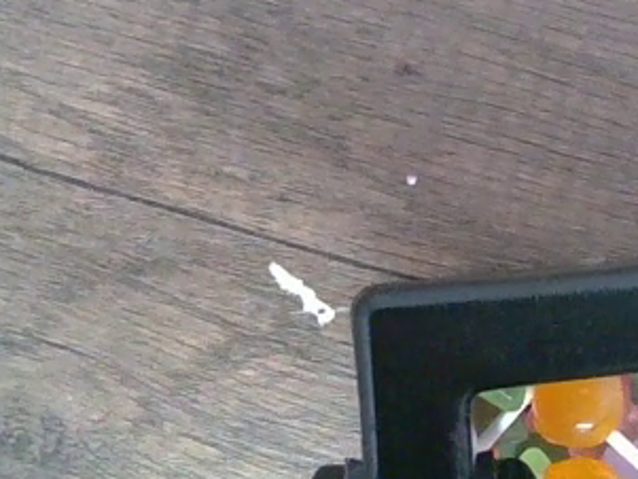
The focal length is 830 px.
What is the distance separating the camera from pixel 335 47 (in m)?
0.15

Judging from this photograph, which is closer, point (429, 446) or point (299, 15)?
point (429, 446)

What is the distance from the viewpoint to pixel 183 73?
15.4cm

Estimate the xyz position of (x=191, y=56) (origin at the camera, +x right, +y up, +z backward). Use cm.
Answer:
(-2.3, 3.3, -15.3)

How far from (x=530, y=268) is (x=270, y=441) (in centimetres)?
5.8

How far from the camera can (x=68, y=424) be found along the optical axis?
0.16 metres

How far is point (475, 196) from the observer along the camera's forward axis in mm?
152

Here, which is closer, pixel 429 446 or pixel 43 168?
pixel 429 446

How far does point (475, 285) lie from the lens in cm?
7.5

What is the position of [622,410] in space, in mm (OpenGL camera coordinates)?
(47, -26, -124)

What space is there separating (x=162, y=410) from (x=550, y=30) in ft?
0.33

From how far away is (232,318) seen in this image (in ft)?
0.51

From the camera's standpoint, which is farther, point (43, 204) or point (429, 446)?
point (43, 204)

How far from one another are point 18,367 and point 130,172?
4.1 centimetres

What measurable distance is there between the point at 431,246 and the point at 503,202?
0.02 m

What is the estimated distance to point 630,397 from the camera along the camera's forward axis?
0.13 metres

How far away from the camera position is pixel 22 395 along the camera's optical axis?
160 mm

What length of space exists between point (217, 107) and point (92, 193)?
0.03 meters

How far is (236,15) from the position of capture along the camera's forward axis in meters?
0.15

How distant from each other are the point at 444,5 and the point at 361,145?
0.03 meters

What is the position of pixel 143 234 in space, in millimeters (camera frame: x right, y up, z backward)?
(-32, 1, -157)
